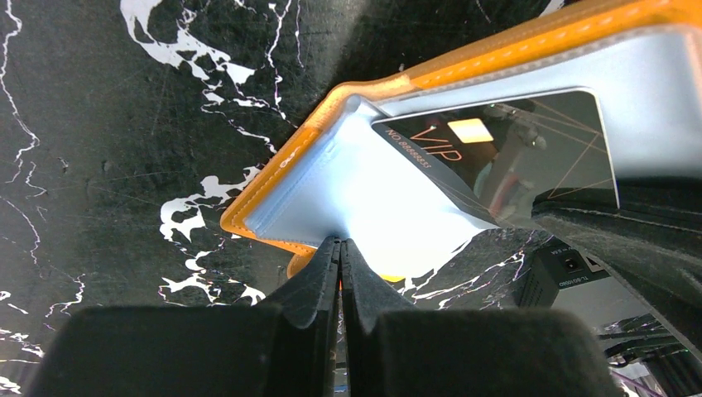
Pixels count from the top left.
- Find the distance between the black credit card at [514, 157] and the camera. Measure in inches. A rough figure will do. Number only.
= 4
- What's the z-distance of the point at [427, 179] from the camera in inches? A rough figure will do. Number only.
= 5
- Checking: how far is the point at [333, 98] from the black credit card at [514, 157] in inches? A rough figure will do. Number only.
= 2
- Who's closer to the camera, the point at [197, 322] or the point at [329, 76]?
= point at [197, 322]
- How far does the point at [333, 98] lie from the point of view of this shot in inches? A rough figure will do. Number only.
= 4
